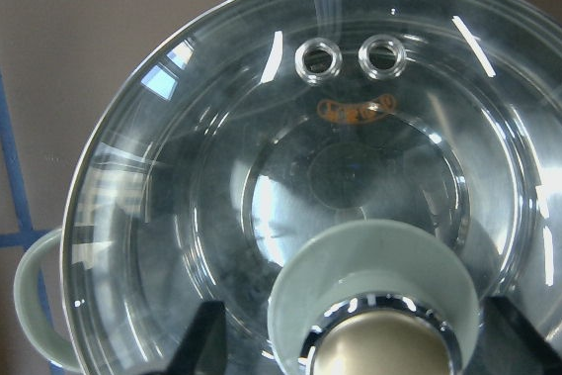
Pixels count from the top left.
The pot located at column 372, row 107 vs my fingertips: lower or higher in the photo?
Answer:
higher
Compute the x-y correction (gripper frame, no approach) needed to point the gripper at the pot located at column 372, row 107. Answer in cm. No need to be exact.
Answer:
right by 2, up by 7
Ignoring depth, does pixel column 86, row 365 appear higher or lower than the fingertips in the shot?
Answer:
lower
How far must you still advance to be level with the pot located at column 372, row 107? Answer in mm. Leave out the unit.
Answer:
102
